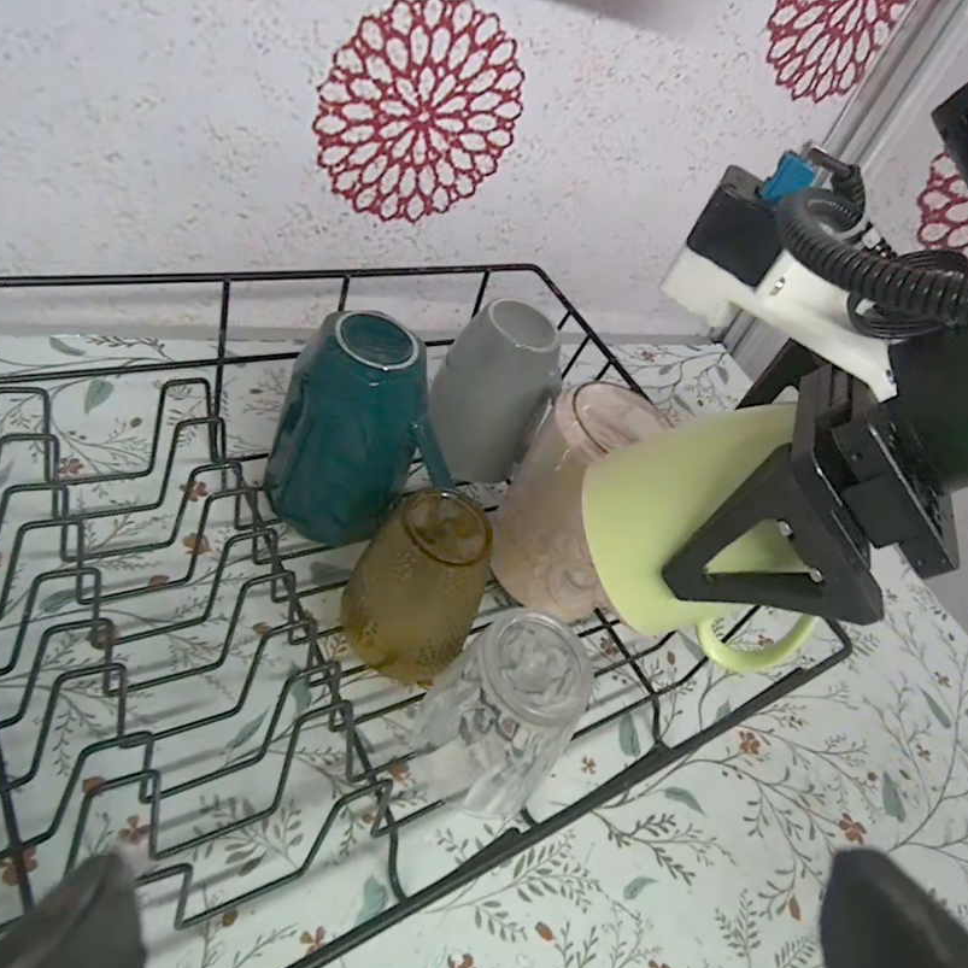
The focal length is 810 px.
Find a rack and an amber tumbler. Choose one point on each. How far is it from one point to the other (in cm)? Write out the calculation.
Rack: pixel (68, 675), depth ≈ 38.6 cm
Amber tumbler: pixel (421, 575), depth ≈ 40.2 cm
Gap across the image ≈ 17.1 cm
Depth gap = 40.2 - 38.6 = 1.6 cm
Straight-line distance = √(gap across the image² + depth gap²) = √(17.1² + 1.6²) = 17.2 cm
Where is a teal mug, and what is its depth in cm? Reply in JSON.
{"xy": [357, 424], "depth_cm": 42.5}
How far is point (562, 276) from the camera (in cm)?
75.9
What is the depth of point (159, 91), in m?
0.495
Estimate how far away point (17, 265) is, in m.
0.526
